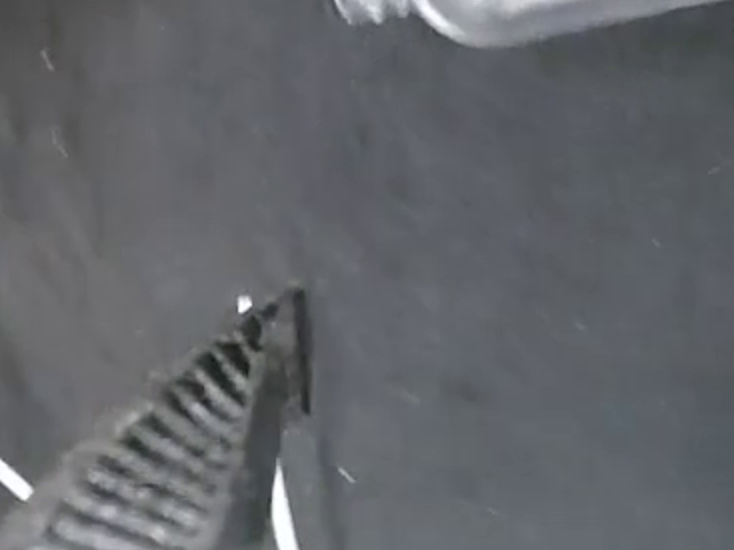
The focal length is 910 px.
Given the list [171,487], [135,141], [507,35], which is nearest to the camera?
[171,487]

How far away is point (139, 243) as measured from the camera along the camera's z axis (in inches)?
8.96

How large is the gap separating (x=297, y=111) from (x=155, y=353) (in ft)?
0.23

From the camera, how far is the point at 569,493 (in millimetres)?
220

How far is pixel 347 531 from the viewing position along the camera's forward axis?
23.3 centimetres

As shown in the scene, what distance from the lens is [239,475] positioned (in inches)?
3.99

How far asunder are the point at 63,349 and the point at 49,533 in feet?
0.51

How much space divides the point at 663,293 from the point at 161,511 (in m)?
0.14

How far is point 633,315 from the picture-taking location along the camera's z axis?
207mm

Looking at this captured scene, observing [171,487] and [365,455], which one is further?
[365,455]

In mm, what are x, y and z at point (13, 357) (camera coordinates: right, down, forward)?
(-91, 21, 241)

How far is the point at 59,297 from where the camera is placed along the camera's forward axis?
0.23m

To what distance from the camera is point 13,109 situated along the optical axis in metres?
0.23

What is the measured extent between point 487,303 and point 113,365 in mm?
97

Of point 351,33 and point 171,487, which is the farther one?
point 351,33

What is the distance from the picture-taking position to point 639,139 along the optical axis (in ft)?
0.65

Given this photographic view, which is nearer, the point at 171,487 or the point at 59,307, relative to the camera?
the point at 171,487

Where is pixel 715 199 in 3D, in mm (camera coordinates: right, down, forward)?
(77, -17, 198)

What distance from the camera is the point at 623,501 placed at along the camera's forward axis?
0.713ft

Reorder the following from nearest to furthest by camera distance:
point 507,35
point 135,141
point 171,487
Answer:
1. point 171,487
2. point 507,35
3. point 135,141

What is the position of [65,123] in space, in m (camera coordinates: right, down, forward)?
(-0.074, -0.038, 0.225)

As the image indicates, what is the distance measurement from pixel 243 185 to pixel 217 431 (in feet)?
0.40
